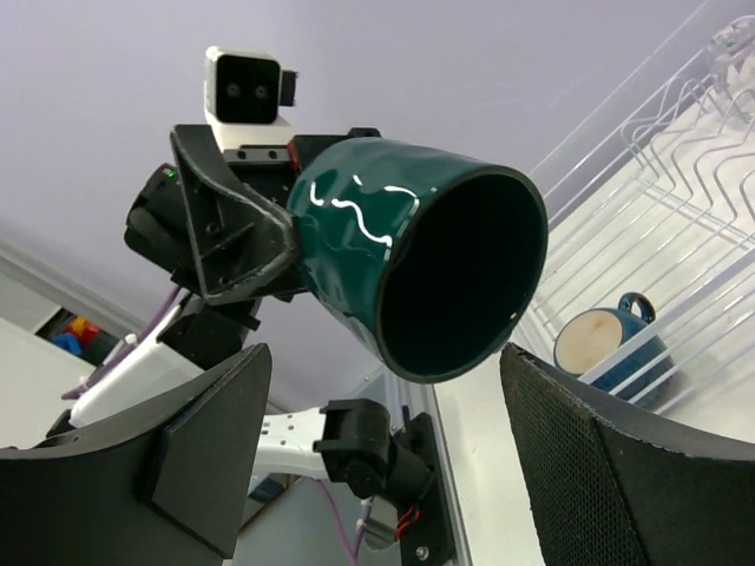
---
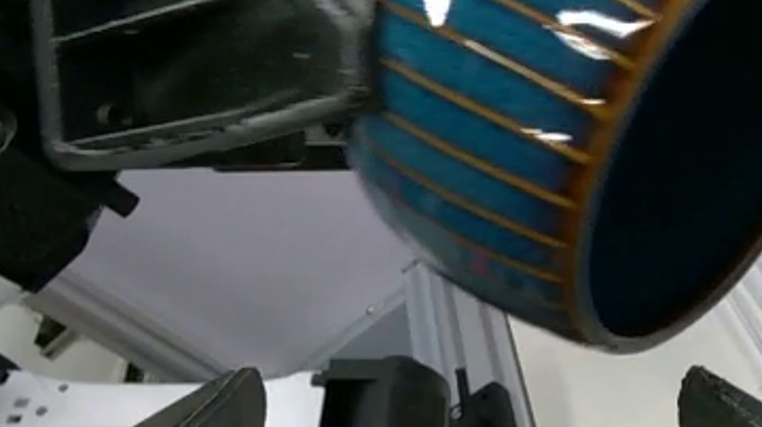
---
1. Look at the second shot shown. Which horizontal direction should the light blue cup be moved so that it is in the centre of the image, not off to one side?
Left.
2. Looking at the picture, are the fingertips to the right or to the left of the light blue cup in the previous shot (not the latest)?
Left.
